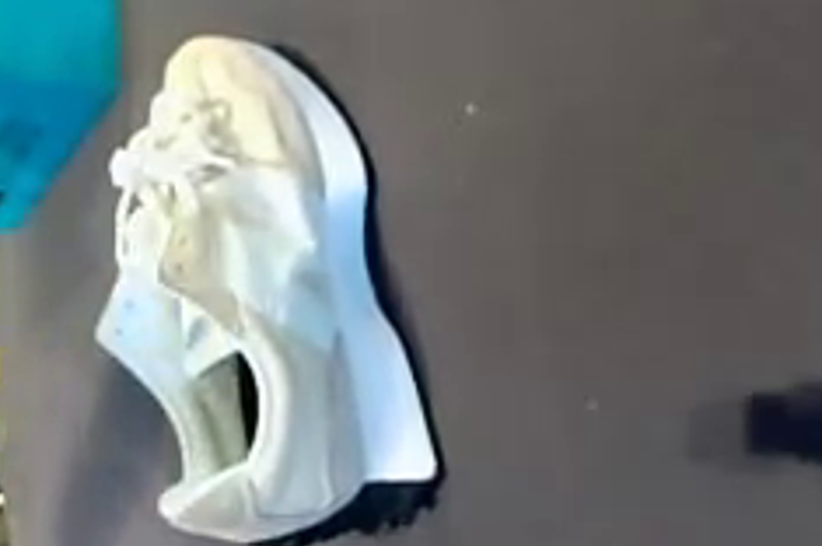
Q: Would the shoe go between two walls 0.06 meters apart? Yes or no?
A: No.
